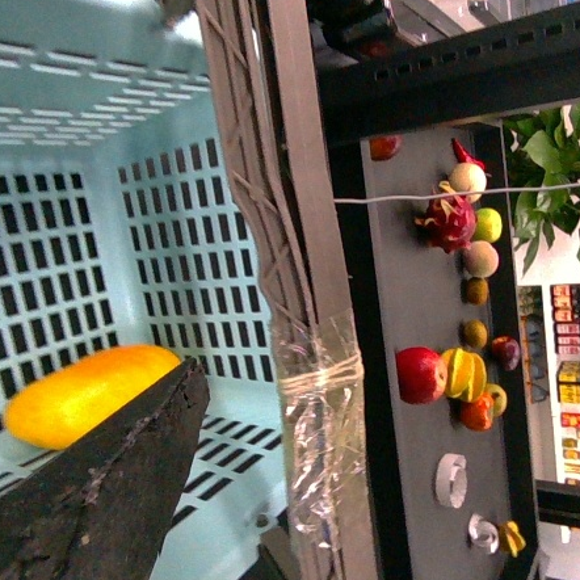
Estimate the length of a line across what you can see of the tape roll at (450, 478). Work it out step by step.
Actual size ≈ 10.0 cm
Edge pixels: (450, 454), (450, 507)
Apparent size = 507 − 454 = 53 px
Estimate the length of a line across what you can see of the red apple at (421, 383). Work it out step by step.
Actual size ≈ 9.3 cm
Edge pixels: (421, 347), (421, 403)
Apparent size = 403 − 347 = 56 px
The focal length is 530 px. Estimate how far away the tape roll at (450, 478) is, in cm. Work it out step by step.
Depth = focal length × actual size / apparent size = 530 × 10.0 / 53 = 100.0 cm
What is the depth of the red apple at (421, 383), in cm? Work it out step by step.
Depth = focal length × actual size / apparent size = 530 × 9.3 / 56 = 88.0 cm
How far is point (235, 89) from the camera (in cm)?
13.4
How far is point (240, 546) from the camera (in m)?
0.27
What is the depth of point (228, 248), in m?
0.39
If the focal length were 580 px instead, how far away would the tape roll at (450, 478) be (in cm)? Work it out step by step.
Depth = focal length × actual size / apparent size = 580 × 10.0 / 53 = 109.4 cm
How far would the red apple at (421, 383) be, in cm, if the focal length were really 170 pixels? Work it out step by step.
Depth = focal length × actual size / apparent size = 170 × 9.3 / 56 = 28.2 cm
